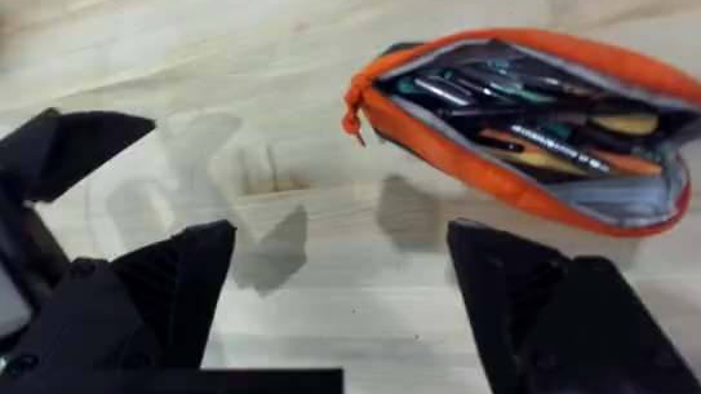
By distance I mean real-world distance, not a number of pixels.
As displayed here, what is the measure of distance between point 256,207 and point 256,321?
0.369 ft

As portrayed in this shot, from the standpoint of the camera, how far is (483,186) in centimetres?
30.9

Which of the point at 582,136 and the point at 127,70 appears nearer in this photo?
the point at 582,136

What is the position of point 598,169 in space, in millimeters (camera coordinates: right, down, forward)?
(160, -18, 311)

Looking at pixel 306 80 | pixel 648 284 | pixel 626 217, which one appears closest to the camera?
pixel 626 217

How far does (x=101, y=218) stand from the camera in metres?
0.533

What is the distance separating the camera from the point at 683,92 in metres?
0.251

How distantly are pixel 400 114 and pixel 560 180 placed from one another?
0.398 feet

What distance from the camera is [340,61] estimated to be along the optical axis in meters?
0.413

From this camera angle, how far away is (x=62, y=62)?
542mm

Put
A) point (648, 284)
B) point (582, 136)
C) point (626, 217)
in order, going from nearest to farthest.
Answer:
point (626, 217)
point (582, 136)
point (648, 284)

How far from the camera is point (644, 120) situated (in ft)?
0.988

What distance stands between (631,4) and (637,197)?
0.139 meters

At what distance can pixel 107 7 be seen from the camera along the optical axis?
51.1 cm

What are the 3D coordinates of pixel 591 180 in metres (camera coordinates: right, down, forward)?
(0.158, -0.011, 0.314)

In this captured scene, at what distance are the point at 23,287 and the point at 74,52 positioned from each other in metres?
0.361

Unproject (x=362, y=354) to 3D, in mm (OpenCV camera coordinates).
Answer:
(10, 141, 421)

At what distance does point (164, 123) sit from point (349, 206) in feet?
0.734

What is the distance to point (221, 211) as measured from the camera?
1.537 feet

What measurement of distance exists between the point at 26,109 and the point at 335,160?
16.56 inches

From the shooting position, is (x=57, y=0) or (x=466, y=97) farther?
(x=57, y=0)

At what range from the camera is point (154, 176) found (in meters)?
0.499

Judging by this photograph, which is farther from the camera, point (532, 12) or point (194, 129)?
point (194, 129)
